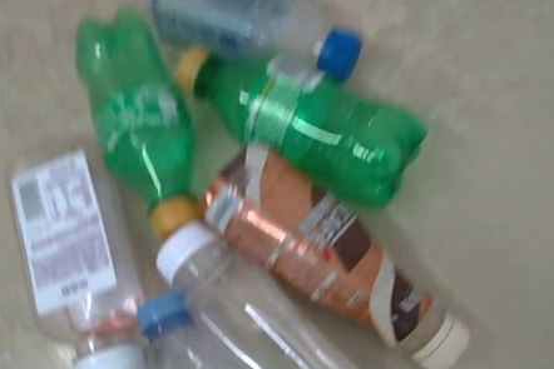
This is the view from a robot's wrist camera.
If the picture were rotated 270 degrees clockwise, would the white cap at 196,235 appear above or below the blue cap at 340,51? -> below
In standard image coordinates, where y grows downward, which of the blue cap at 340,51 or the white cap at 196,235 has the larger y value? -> the white cap
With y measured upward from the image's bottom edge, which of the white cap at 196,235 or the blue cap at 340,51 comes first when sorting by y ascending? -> the white cap
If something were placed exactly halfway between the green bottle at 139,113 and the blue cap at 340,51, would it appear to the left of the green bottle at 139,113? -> no
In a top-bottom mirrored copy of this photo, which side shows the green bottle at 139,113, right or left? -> left
